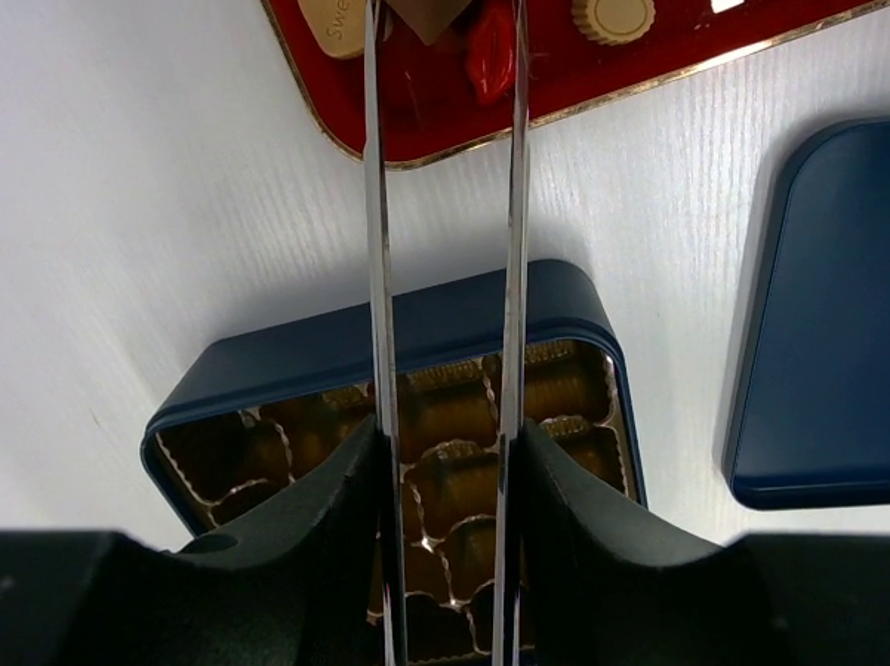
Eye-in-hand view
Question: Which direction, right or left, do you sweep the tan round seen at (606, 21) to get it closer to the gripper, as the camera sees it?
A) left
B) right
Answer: A)

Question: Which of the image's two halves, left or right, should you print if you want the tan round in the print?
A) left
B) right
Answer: B)

